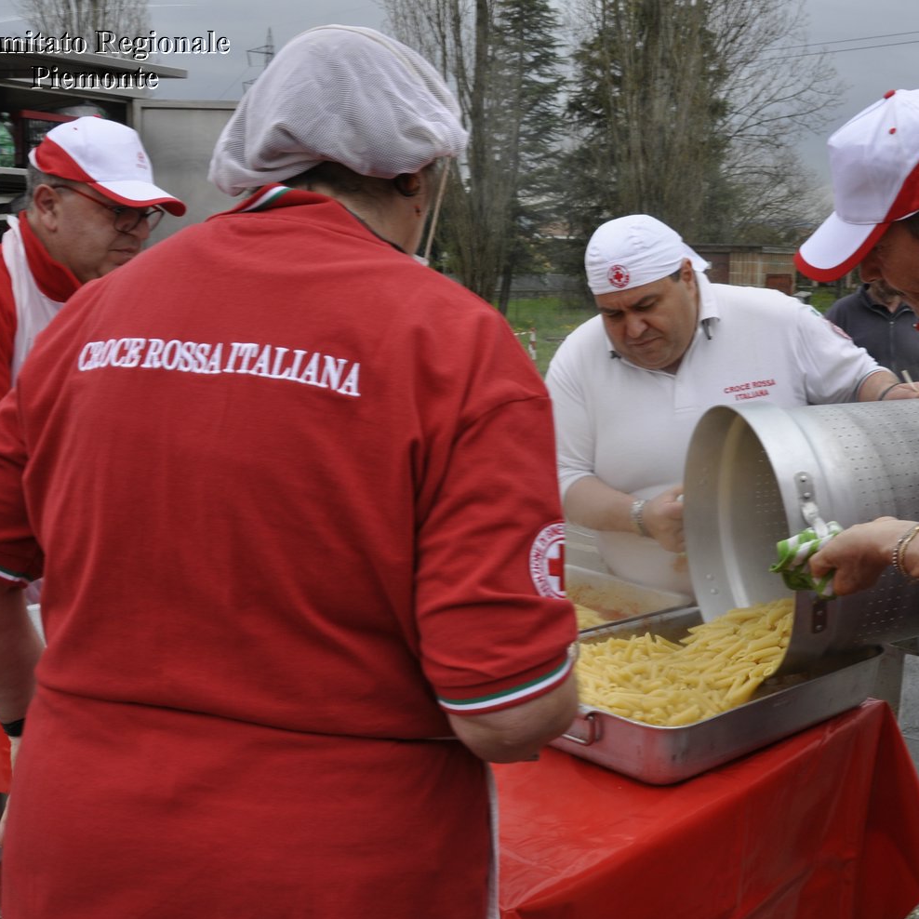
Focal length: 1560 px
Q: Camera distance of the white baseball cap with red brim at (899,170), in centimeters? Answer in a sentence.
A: The white baseball cap with red brim at (899,170) appears at a camera distance of 191.4 cm.
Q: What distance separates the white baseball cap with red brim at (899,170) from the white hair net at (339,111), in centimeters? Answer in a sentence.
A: The distance separating the white baseball cap with red brim at (899,170) and the white hair net at (339,111) is roughly 71.9 cm.
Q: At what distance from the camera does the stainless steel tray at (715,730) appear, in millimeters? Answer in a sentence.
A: The camera is separated from the stainless steel tray at (715,730) by 2008 mm.
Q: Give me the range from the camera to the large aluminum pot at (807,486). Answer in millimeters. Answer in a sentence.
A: The large aluminum pot at (807,486) appears at a camera distance of 1988 mm.
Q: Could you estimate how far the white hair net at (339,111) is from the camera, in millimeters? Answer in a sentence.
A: The distance between the lens and the white hair net at (339,111) is 1567 mm.
